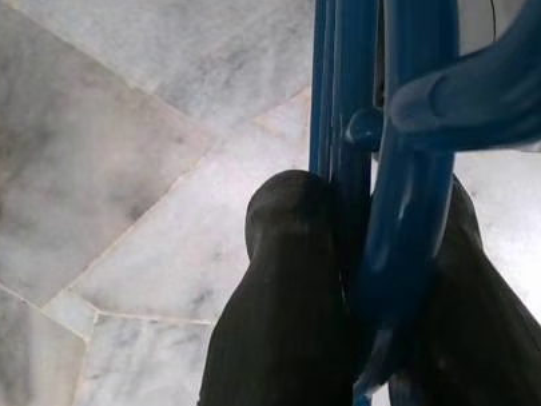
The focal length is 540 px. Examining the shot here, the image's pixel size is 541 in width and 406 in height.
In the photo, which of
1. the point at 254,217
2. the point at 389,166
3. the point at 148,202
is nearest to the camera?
the point at 389,166

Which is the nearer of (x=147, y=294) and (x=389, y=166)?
(x=389, y=166)

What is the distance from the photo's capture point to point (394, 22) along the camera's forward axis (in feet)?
0.21

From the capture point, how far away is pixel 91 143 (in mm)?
635

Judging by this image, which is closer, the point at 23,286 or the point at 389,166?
the point at 389,166

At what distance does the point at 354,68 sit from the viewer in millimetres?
89

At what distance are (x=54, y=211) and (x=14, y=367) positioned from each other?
0.737 feet

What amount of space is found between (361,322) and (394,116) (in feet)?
0.09

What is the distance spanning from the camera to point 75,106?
62.6 centimetres

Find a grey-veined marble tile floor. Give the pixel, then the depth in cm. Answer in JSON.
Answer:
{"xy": [31, 106], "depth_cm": 63.4}

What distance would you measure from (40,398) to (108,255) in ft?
0.75

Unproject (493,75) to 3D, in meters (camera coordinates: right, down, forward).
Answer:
(0.026, -0.015, 0.060)

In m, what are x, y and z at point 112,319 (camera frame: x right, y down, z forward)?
(-0.197, 0.146, 0.690)

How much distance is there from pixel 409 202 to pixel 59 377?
0.75 metres

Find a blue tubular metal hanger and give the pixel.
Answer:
[394,91]

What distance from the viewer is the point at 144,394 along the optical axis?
71.4 cm

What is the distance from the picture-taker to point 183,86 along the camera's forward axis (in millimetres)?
604

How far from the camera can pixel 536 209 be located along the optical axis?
23.03 inches

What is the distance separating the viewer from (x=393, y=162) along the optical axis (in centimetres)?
6.2
